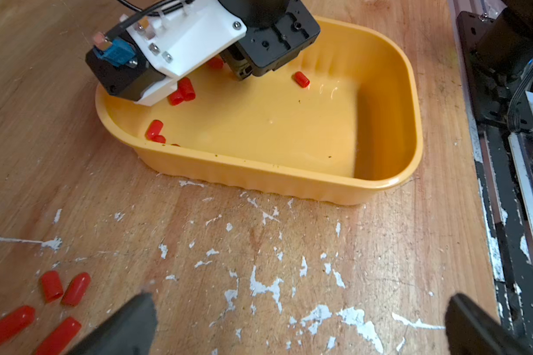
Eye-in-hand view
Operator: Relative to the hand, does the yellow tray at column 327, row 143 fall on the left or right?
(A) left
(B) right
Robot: B
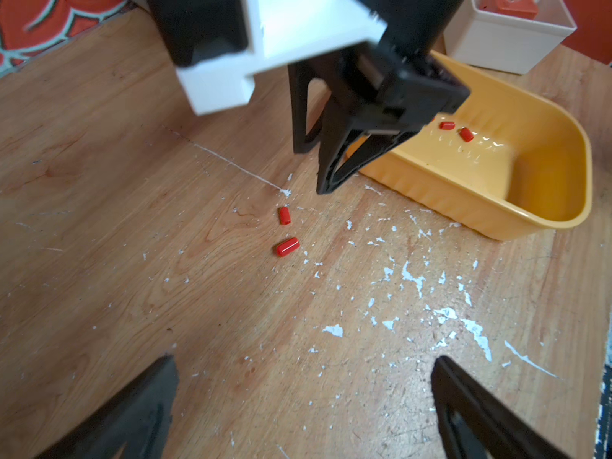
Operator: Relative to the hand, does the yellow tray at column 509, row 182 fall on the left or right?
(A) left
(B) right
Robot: B
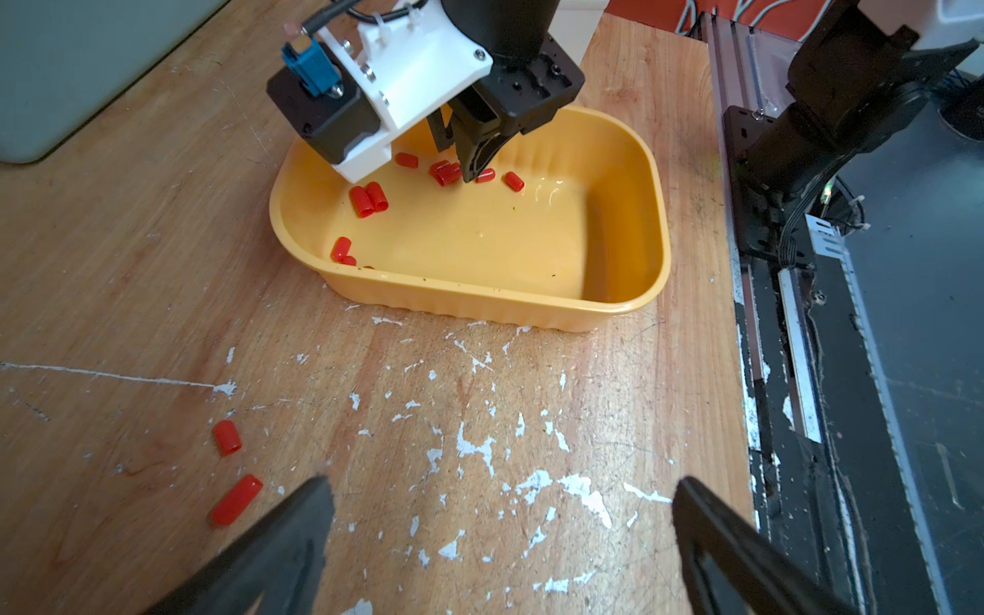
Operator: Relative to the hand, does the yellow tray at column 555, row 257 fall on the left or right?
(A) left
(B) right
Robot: B
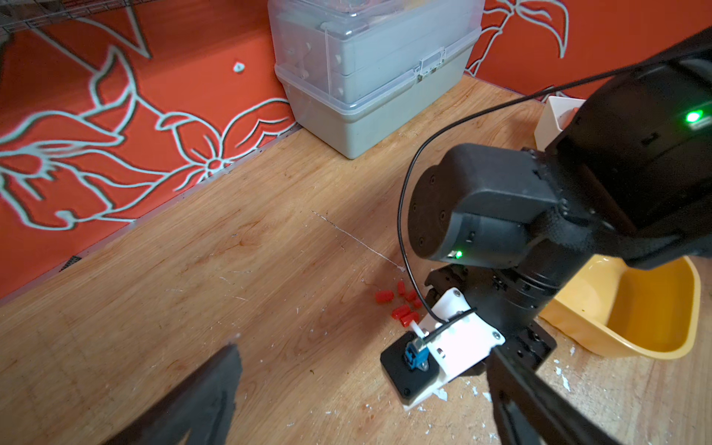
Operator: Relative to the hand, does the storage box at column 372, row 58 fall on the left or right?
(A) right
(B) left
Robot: A
